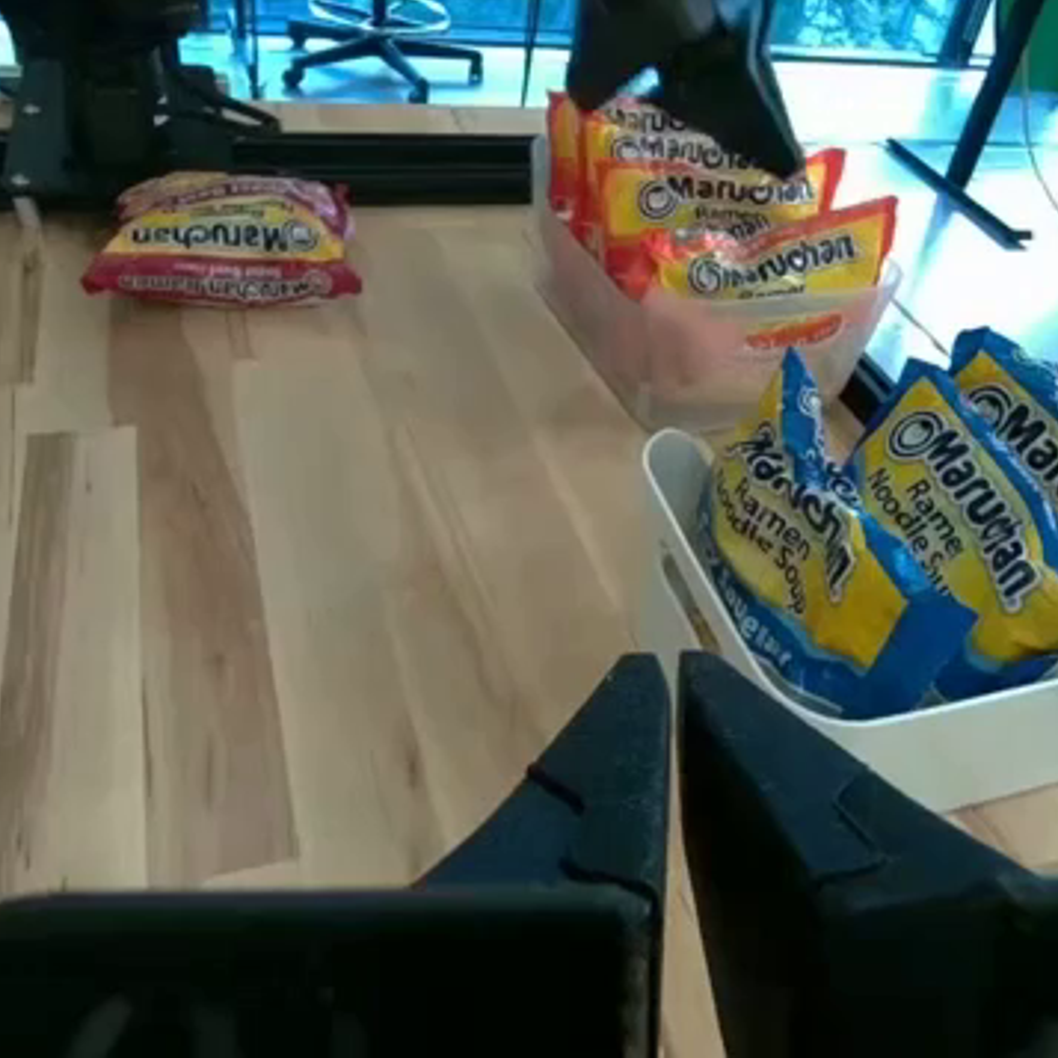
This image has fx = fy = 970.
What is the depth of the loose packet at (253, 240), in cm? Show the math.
Real span: about 11.6 cm
Edge pixels: (116, 234), (347, 245)
Span in the image = sqrt((347 - 116)^2 + (245 - 234)^2) = 231 px
Distance = focal length * real span / span in the image = 970 * 11.6 / 231 = 48.7 cm
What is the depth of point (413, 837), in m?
0.308
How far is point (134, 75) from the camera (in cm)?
54.2
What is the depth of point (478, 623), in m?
0.379
